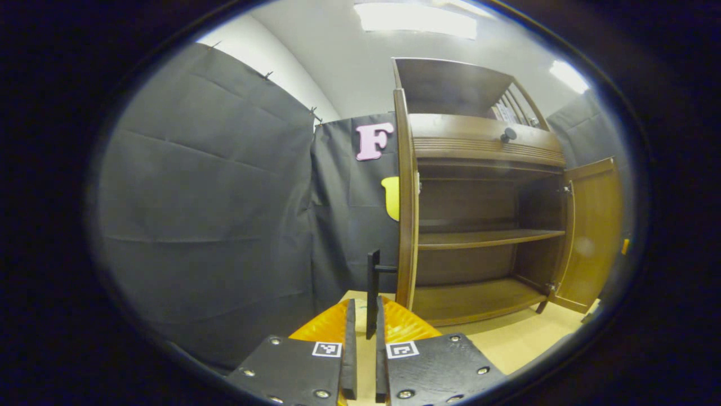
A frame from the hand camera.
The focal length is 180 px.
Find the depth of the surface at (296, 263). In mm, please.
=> 1102 mm
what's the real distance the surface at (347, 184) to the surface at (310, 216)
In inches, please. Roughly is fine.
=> 16 in
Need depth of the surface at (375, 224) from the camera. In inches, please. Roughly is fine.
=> 53 in
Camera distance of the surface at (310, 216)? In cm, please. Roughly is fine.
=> 135 cm
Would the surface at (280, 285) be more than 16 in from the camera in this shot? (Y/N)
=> Y
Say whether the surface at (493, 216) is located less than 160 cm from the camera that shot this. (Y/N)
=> Y
